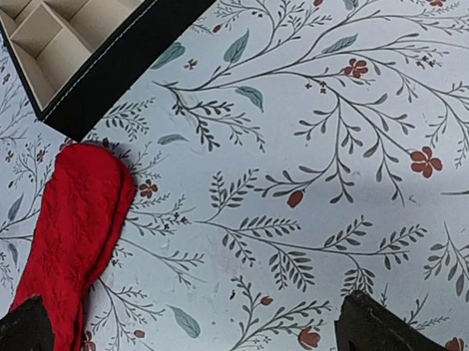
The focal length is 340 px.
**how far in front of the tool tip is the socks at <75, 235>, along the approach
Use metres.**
0.119

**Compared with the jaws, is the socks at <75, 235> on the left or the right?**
left

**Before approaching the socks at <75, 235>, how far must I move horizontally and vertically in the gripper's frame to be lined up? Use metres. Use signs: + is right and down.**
-0.085, 0.072

